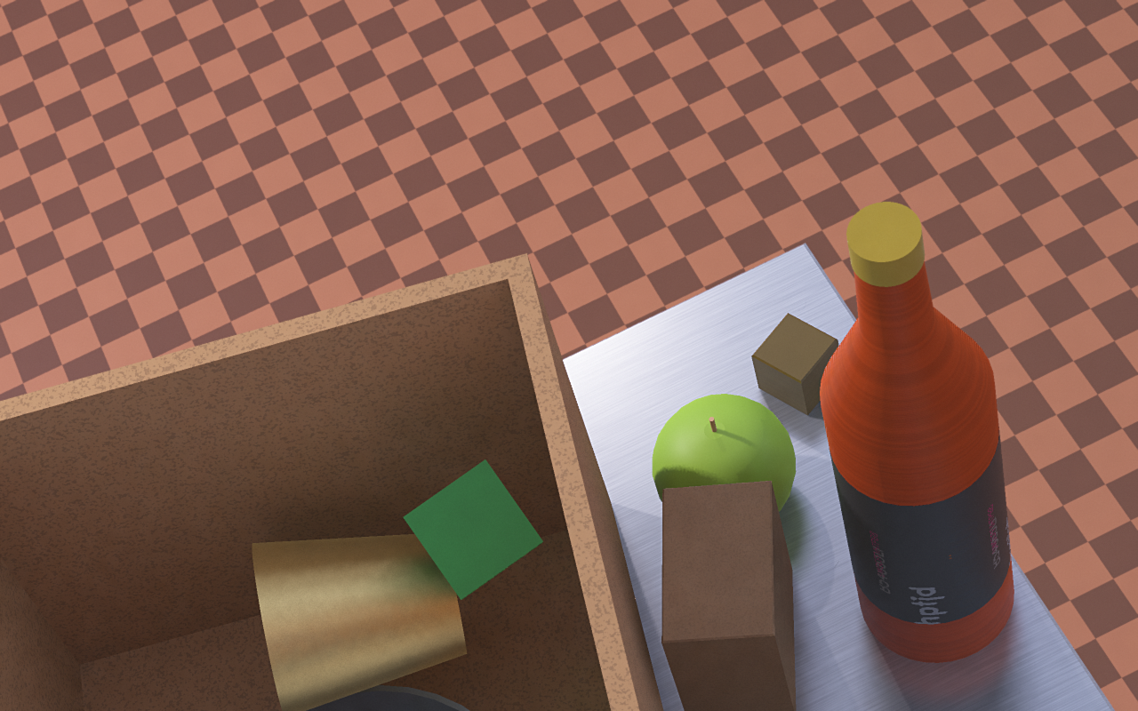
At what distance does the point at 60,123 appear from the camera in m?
2.70

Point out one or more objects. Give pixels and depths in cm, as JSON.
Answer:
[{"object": "box", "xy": [727, 598], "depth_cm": 118.9}, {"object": "cup", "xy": [352, 614], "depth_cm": 119.5}]

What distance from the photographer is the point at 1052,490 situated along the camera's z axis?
223.6 cm

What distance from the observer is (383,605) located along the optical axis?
1199 mm

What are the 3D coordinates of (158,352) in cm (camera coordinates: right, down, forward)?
(-40.1, -0.3, 250.7)

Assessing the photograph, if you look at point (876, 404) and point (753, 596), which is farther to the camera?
point (753, 596)

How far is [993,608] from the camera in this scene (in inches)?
48.29

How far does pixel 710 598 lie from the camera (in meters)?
1.19

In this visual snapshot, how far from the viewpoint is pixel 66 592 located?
1280 millimetres

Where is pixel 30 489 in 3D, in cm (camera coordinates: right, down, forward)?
(-25.3, 6.3, 120.5)

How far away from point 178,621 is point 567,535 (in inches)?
8.09

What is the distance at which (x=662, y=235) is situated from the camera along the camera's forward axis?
2.47 metres

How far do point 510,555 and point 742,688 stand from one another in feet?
0.46

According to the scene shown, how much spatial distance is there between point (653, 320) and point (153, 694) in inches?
13.09

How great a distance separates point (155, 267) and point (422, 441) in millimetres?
1381

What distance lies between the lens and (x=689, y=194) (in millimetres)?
2494

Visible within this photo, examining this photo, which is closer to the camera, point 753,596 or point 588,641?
point 753,596

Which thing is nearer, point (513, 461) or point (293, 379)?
point (293, 379)
